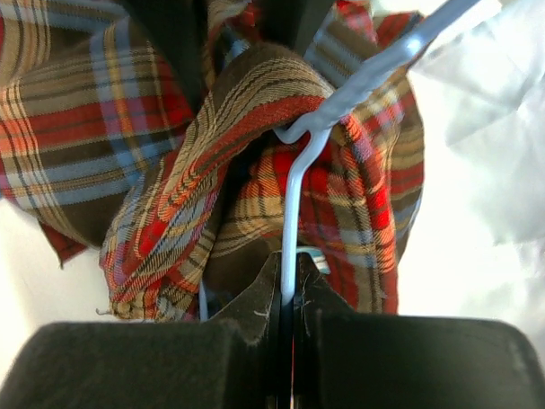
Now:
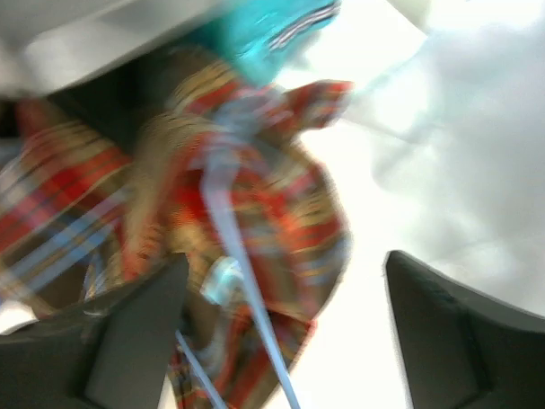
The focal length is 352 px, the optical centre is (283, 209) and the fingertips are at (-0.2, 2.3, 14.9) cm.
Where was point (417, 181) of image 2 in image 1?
[505, 149]
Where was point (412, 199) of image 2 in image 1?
[497, 170]
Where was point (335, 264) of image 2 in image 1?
[408, 224]
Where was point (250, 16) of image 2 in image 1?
out of view
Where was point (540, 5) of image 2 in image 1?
out of view
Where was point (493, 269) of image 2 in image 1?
out of view
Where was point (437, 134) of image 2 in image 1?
[537, 95]
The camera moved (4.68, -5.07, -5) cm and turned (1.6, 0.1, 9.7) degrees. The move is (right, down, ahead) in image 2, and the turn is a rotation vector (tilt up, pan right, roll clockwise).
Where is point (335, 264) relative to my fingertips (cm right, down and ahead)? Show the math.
In image 1: (408, 224)
Lens distortion: small
With the camera's turn undone = (408, 224) rotated by (-1.6, -0.1, -9.7) degrees = (409, 213)
Disparity in x = 409 - 335 = 74 px
Pixels from centre = 409 - 283 = 126 px
Depth = (focal length * move right - pixels from centre * move ahead) / disparity = (352 * 4.68 - 126 * (-5)) / 74 = (1647.36 - (-630)) / 74 = 2277.36 / 74 = 30.8 cm
Right of the camera = (x - centre x) * depth / focal length = (335 - 283) * 30.8 / 352 = 4.6 cm
Down from the camera = (y - centre y) * depth / focal length = (264 - 209) * 30.8 / 352 = 4.8 cm
Offset = (right, down, depth) - fingertips = (4.6, 4.8, 30.8) - (-0.2, 2.3, 14.9) = (4.8, 2.5, 15.9) cm
Is that point where the fingertips would close? no
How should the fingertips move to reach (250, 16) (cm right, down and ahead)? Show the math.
In image 1: out of view, so can't triangulate
Depth by eye ≈ 31.5 cm
Right of the camera ≈ -3.0 cm
Down from the camera ≈ -17.6 cm
Offset = (right, down, depth) - fingertips = (-3.0, -17.6, 31.5) - (-0.2, 2.3, 14.9) = (-2.8, -19.9, 16.6) cm
Is that point where the fingertips would close? no
